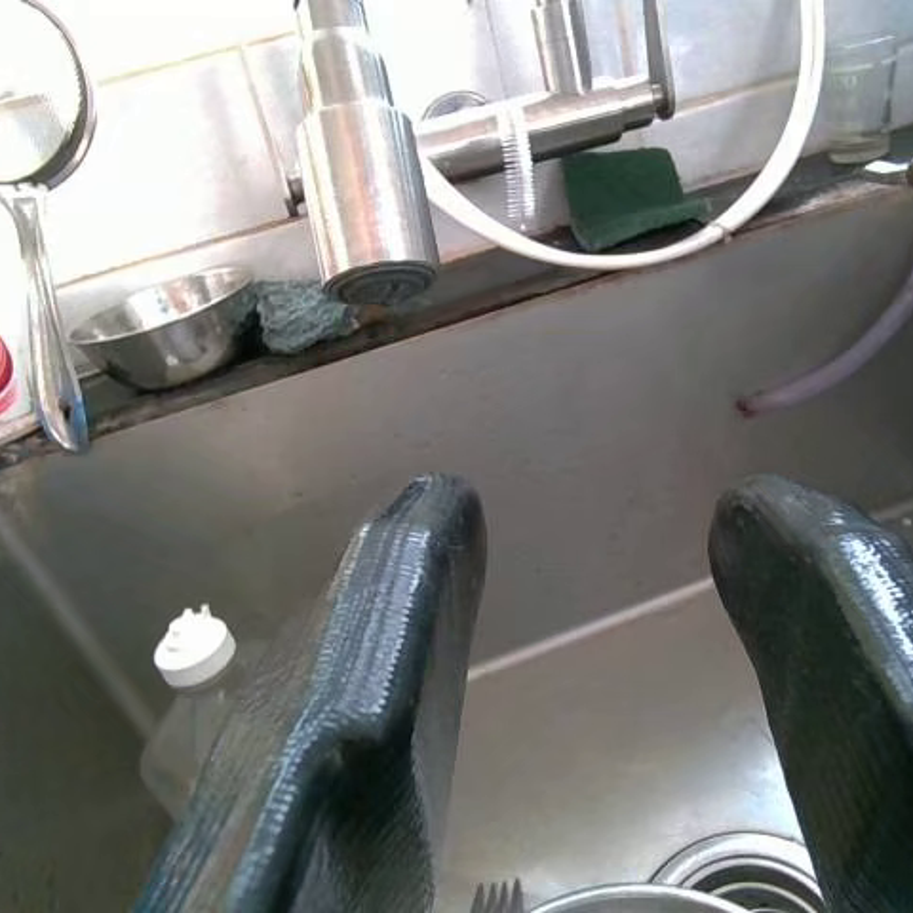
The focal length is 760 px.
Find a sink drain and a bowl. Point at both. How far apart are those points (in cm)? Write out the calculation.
Sink drain: at (759, 874), depth ≈ 33.0 cm
Bowl: at (175, 331), depth ≈ 32.6 cm
Gap in the image plane ≈ 34.8 cm
Depth gap = 33.0 - 32.6 = 0.4 cm
Straight-line distance = √(gap in the image plane² + depth gap²) = √(34.8² + 0.4²) = 34.8 cm
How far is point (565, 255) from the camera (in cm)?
34.9
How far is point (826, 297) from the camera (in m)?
0.41
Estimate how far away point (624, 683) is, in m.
0.43
